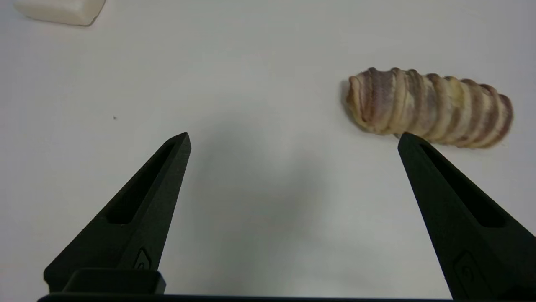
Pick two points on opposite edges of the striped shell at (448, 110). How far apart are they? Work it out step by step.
True span ≈ 14.7 cm
Edge pixels: (348, 94), (512, 120)
Apparent span = √((512 − 348)² + (120 − 94)²) = 166 px
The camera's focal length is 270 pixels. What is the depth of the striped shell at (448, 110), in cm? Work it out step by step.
Distance from the camera = focal length × true span ÷ apparent span = 270 × 14.7 ÷ 166 = 23.9 cm
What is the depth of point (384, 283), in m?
0.229
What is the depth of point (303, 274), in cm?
23.1
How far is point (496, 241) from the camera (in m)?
0.067
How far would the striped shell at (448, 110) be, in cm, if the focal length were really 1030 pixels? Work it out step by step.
Distance from the camera = focal length × true span ÷ apparent span = 1030 × 14.7 ÷ 166 = 91.2 cm
